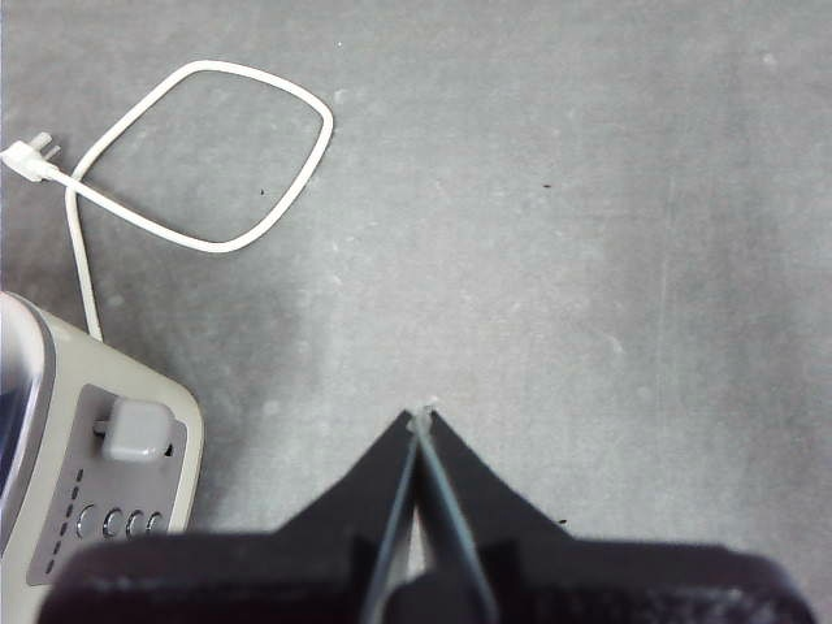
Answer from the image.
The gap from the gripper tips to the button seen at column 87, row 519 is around 8 in.
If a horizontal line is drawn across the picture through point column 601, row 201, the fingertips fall below it.
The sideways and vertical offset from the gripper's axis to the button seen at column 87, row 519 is 6 in to the left and 4 in down.
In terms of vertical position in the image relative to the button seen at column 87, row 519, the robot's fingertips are further up.
